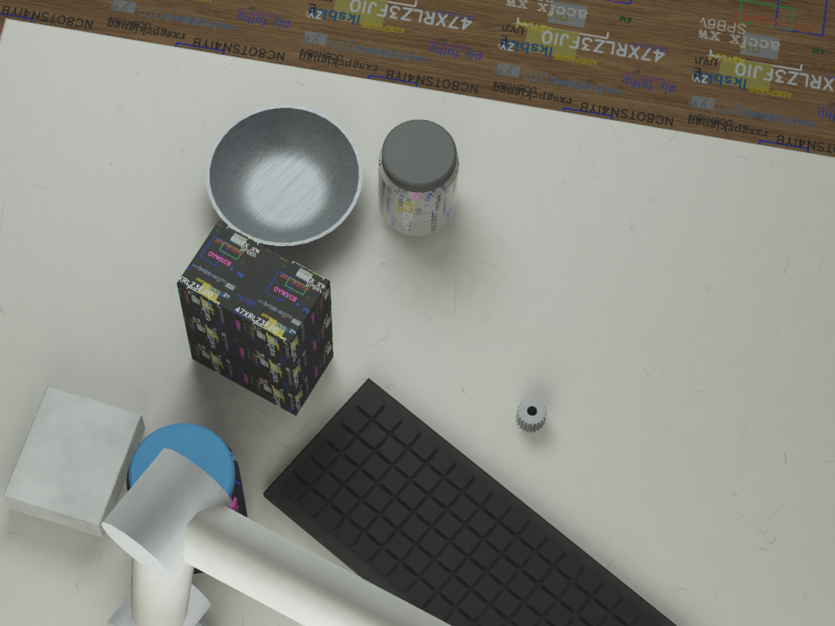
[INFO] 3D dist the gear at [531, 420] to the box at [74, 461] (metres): 0.37
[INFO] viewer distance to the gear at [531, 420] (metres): 1.83
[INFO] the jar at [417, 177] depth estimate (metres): 1.82
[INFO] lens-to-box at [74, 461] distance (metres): 1.79
